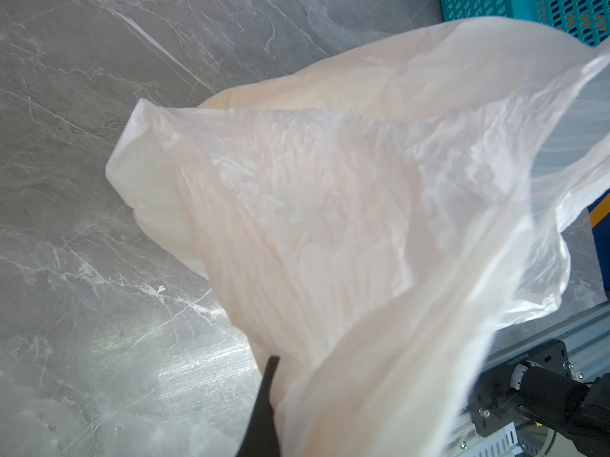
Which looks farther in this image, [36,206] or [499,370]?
[499,370]

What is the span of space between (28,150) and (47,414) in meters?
0.23

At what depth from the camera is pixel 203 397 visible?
0.26 metres

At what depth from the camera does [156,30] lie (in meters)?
0.26

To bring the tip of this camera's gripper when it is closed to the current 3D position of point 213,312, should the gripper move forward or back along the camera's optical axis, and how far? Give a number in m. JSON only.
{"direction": "forward", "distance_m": 0.171}

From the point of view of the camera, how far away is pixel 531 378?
39.5cm

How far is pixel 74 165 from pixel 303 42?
0.29 m

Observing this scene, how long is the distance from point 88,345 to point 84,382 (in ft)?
0.10

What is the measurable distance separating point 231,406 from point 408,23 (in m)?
0.53

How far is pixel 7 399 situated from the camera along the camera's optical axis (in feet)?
0.66

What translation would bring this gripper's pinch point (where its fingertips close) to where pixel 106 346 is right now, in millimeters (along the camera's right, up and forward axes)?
(-181, -57, 134)

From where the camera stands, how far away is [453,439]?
36.7 cm

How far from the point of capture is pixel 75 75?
23.2 cm

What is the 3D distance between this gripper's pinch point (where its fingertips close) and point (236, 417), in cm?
23.1

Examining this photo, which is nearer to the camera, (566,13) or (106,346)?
(106,346)

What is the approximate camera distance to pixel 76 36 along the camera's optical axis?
9.22 inches

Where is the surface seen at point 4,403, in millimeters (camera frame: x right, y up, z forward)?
(-259, -141, 200)

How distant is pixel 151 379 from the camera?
0.24 metres

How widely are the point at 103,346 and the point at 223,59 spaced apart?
0.31m

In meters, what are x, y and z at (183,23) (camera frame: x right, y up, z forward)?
(-0.137, 0.216, 0.273)

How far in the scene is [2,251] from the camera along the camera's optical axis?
8.05 inches

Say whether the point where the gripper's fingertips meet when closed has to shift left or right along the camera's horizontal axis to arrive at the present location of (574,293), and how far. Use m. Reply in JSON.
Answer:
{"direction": "right", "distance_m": 0.461}

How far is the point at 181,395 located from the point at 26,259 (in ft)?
0.61

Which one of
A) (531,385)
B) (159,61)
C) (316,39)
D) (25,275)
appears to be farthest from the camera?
(531,385)

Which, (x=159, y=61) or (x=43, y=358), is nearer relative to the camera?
(x=43, y=358)

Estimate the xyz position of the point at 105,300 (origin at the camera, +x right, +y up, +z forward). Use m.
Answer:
(-0.192, -0.065, 0.231)

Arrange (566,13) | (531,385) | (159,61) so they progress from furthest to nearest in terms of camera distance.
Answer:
(566,13), (531,385), (159,61)
